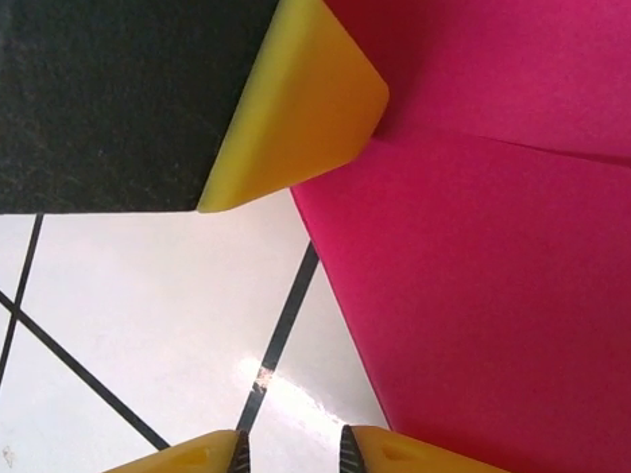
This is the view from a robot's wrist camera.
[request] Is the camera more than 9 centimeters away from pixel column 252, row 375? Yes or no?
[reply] Yes
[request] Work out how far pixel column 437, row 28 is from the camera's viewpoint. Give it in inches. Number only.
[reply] 4.1
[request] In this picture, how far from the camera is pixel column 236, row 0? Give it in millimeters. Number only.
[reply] 65
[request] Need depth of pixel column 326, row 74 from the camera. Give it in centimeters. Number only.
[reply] 8.0
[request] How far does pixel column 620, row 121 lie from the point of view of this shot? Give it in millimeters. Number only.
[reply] 89
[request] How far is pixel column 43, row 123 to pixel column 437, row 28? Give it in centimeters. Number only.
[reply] 7.5
